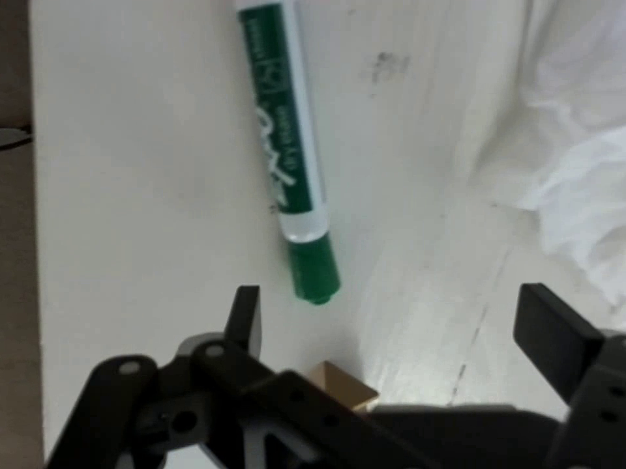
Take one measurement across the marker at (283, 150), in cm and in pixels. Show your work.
Actual size: about 1.7 cm
Edge pixels: (265, 154), (315, 145)
Apparent size = sqrt((315 - 265)^2 + (154 - 145)^2) = 51 px
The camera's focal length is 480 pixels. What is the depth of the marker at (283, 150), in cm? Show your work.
Depth = focal length * actual size / apparent size = 480 * 1.7 / 51 = 16.0 cm
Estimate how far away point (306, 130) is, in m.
0.153
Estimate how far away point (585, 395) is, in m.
0.091
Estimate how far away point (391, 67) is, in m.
0.163
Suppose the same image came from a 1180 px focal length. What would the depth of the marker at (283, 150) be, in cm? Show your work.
Depth = focal length * actual size / apparent size = 1180 * 1.7 / 51 = 39.3 cm
